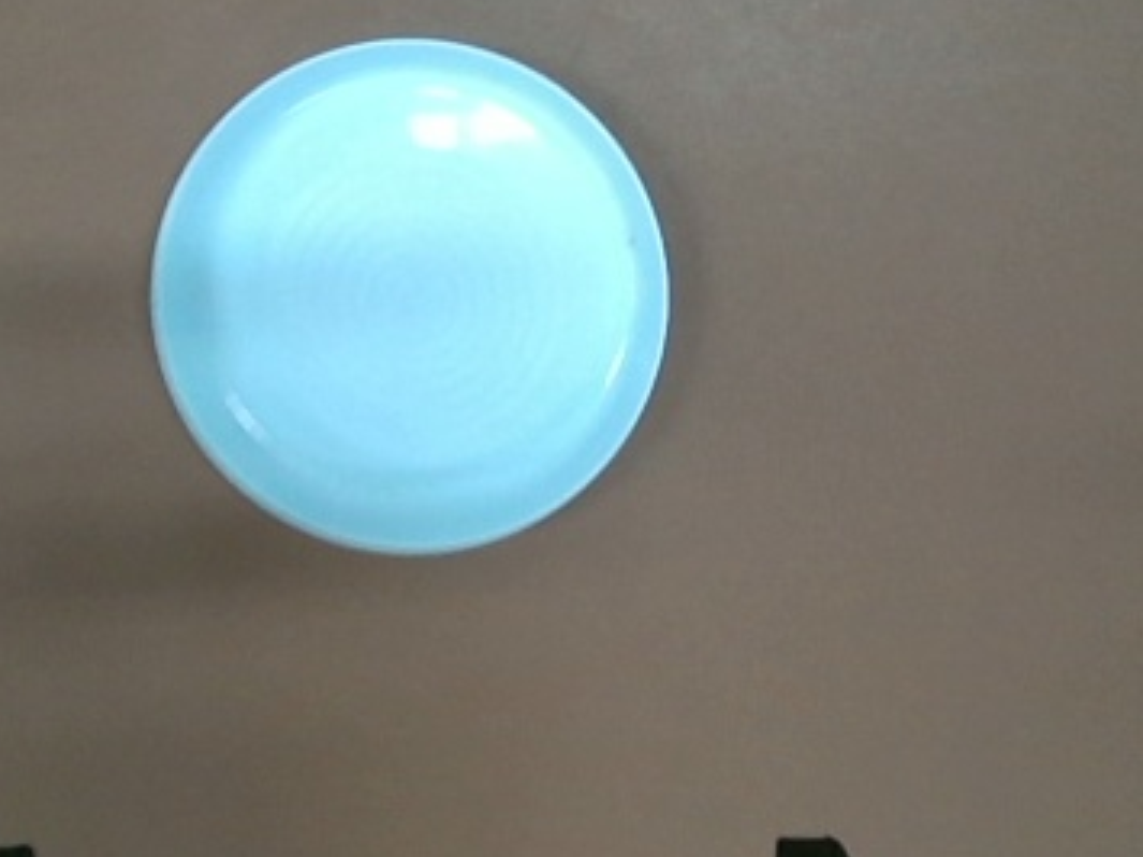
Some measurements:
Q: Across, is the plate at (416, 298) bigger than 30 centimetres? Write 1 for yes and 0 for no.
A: 0
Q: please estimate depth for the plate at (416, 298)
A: Around 457 millimetres
